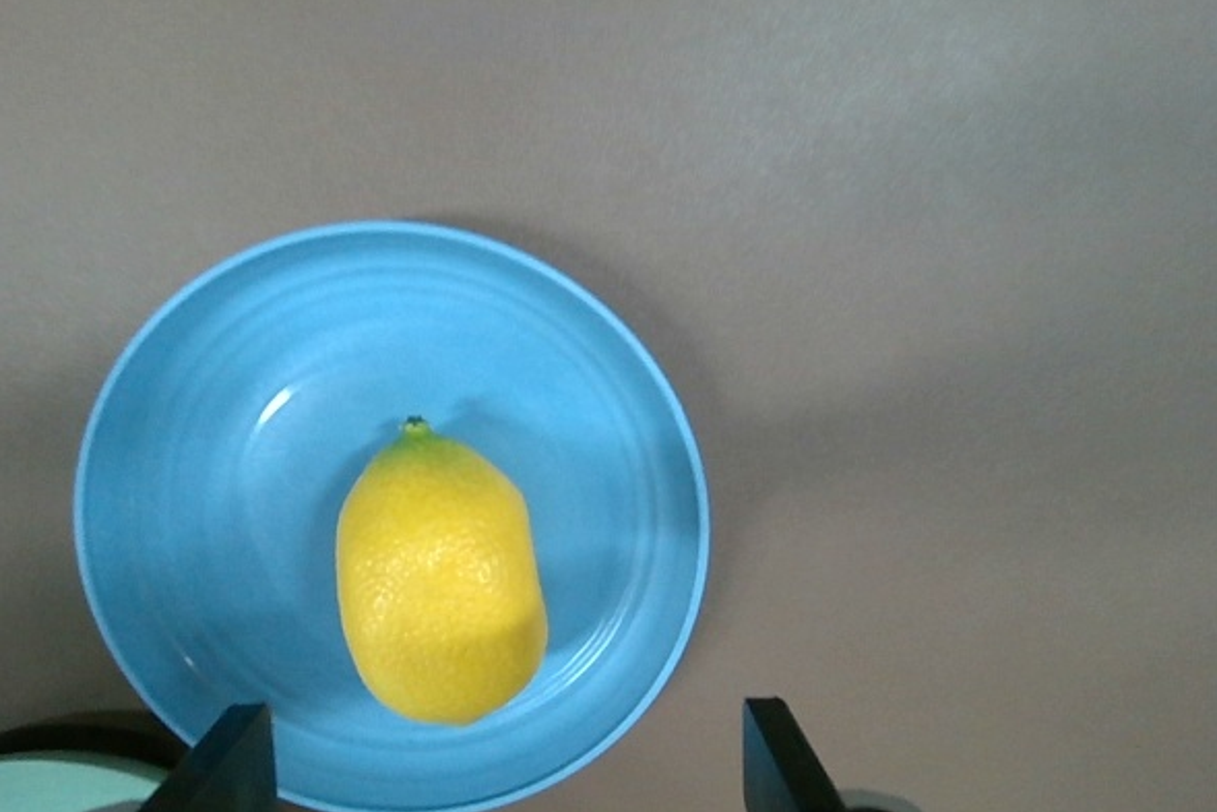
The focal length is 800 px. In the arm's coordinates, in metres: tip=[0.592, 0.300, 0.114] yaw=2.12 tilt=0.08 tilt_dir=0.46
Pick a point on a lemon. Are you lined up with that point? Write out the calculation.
Lemon: pixel (441, 579)
Spot straight below the gripper: (523, 594)
Gap right in the image ~ -0.021 m
Gap up in the image ~ 0.007 m
Image right, in the arm's axes = (cos(yaw), sin(yaw)) = (cos(2.12), sin(2.12)) = (-0.522, 0.853)
Image up, in the arm's axes = (-sin(yaw), cos(yaw)) = (-0.853, -0.522)
Move = gap right * image right + gap up * image up = -0.021 * (-0.522, 0.853) + 0.007 * (-0.853, -0.522) = (0.005, -0.022) m
New position = tip + move = (0.592, 0.300) + (0.005, -0.022) = (0.597, 0.278) m
Length of the move = sqrt(0.005**2 + (-0.022)**2) = 0.023 m
Lined up (within 0.02 m)? 0.023 >= 0.02, so no
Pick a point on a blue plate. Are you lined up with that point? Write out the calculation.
Blue plate: pixel (209, 482)
Spot straight below the gripper: (523, 594)
Gap right in the image ~ -0.101 m
Gap up in the image ~ 0.022 m
Image right, in the arm's axes = (cos(yaw), sin(yaw)) = (cos(2.12), sin(2.12)) = (-0.522, 0.853)
Image up, in the arm's axes = (-sin(yaw), cos(yaw)) = (-0.853, -0.522)
Move = gap right * image right + gap up * image up = -0.101 * (-0.522, 0.853) + 0.022 * (-0.853, -0.522) = (0.034, -0.098) m
New position = tip + move = (0.592, 0.300) + (0.034, -0.098) = (0.626, 0.202) m
Length of the move = sqrt(0.034**2 + (-0.098)**2) = 0.104 m
Lined up (within 0.02 m)? 0.104 >= 0.02, so no
